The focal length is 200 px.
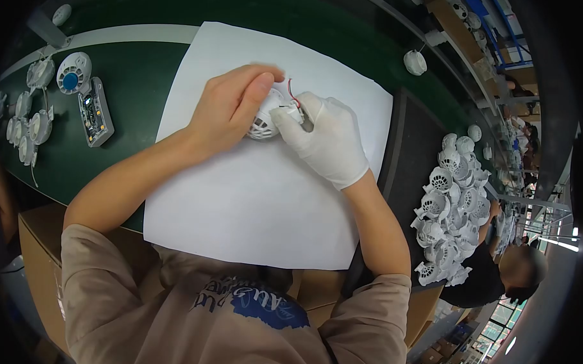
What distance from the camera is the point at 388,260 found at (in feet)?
0.880

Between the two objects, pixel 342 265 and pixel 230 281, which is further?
pixel 342 265

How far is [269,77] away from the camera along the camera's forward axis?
0.173 m

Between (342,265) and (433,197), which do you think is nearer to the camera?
(342,265)

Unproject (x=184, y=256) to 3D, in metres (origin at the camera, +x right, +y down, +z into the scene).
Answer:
(-0.250, 0.175, 0.389)

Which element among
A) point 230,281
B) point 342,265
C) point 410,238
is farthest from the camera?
point 410,238

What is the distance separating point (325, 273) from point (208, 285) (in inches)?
9.41

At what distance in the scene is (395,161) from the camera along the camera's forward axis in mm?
323

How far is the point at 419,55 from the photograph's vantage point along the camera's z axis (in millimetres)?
328

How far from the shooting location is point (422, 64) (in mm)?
340

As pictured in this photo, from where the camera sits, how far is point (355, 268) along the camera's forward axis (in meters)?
0.329

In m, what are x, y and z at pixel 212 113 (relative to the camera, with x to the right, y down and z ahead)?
(-0.076, -0.067, 0.172)

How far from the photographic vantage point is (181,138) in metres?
0.192

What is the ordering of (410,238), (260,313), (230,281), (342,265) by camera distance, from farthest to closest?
1. (410,238)
2. (342,265)
3. (230,281)
4. (260,313)

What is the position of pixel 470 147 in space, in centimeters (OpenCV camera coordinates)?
(46.9, -9.0, 35.0)

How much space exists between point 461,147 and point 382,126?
279 millimetres

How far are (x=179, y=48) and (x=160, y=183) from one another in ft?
0.661

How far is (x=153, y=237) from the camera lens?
0.232 m

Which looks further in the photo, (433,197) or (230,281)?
(433,197)

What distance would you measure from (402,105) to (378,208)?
0.706ft

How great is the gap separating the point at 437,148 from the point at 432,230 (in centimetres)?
20.9

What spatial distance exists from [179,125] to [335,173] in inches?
8.37

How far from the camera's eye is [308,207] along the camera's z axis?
0.986 feet
